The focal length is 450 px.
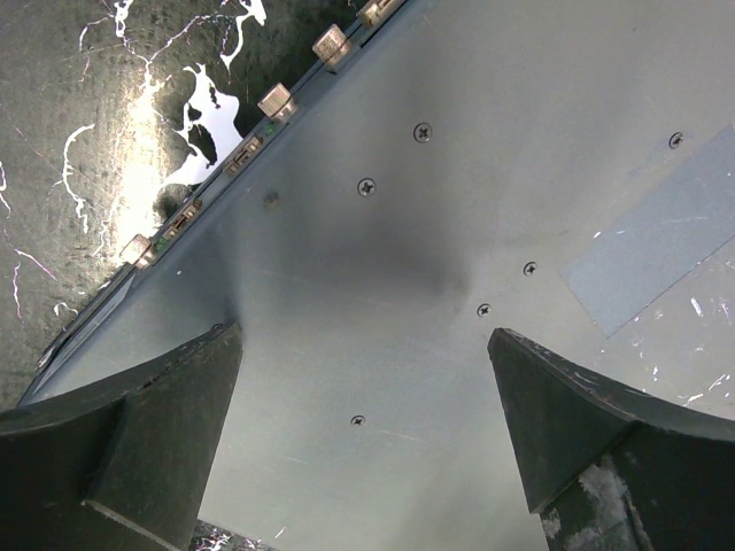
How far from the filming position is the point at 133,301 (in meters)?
0.14

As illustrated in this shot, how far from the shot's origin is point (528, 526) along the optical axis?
0.25 meters

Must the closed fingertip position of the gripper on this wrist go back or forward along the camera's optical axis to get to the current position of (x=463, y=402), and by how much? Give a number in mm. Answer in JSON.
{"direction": "forward", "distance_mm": 43}

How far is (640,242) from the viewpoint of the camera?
0.18m

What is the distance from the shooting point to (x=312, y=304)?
0.500ft

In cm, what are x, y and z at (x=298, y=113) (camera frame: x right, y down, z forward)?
(-2.1, -4.9, 13.1)

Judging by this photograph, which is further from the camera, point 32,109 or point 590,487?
point 32,109

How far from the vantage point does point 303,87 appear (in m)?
0.15

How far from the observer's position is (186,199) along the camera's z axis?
16.9 centimetres

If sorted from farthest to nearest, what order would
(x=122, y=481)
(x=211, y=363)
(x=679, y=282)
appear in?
1. (x=679, y=282)
2. (x=211, y=363)
3. (x=122, y=481)

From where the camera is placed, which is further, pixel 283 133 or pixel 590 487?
pixel 283 133

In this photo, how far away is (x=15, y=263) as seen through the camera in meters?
0.17

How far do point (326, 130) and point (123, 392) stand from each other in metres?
0.09

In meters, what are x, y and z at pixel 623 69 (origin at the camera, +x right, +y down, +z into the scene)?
(0.081, -0.067, 0.141)

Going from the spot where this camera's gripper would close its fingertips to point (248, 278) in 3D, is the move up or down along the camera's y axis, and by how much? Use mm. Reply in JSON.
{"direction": "up", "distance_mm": 20}

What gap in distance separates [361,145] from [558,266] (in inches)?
3.61

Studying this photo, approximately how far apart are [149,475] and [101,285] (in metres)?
0.12

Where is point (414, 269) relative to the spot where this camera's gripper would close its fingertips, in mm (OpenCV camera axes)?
(17, -23, 7)

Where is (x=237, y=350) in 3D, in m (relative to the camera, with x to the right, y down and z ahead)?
(-0.044, 0.024, 0.150)

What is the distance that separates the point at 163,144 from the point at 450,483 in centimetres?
19.5

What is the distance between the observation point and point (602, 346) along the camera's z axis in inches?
7.79

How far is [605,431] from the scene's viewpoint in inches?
3.13

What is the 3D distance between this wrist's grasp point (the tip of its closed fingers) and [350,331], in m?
0.01

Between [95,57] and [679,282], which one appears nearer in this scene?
[95,57]

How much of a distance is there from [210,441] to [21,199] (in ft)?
0.37

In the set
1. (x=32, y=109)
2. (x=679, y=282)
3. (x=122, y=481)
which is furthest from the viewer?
(x=679, y=282)

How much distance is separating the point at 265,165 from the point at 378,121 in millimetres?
35
